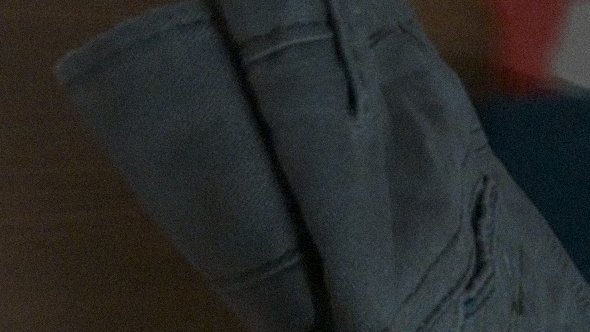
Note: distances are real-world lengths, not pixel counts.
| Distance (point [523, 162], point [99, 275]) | 22 cm |
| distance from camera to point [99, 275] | 31 cm |
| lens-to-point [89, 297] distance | 31 cm |
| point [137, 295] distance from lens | 31 cm |
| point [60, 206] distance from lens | 31 cm |
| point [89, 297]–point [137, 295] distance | 2 cm |
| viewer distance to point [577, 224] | 34 cm |
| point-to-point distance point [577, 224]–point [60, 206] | 27 cm |
